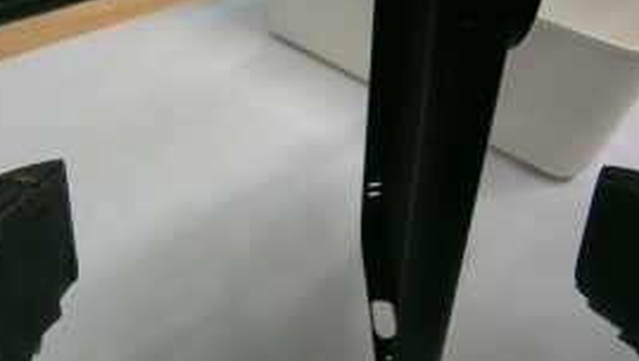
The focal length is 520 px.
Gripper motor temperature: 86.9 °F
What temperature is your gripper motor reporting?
My gripper motor is reporting 86.9 °F.
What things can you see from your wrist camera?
I can see a long black part with slots in it, white containers, a pale surface and two dark gripper fingers.
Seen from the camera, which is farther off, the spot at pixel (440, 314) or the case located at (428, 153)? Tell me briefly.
The farther one is the spot at pixel (440, 314).
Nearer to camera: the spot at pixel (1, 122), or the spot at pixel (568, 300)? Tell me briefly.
The spot at pixel (568, 300), I think.
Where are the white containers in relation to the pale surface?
The white containers are resting on the pale surface.
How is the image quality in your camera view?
Somewhat soft and grainy
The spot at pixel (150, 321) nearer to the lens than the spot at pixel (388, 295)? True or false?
false
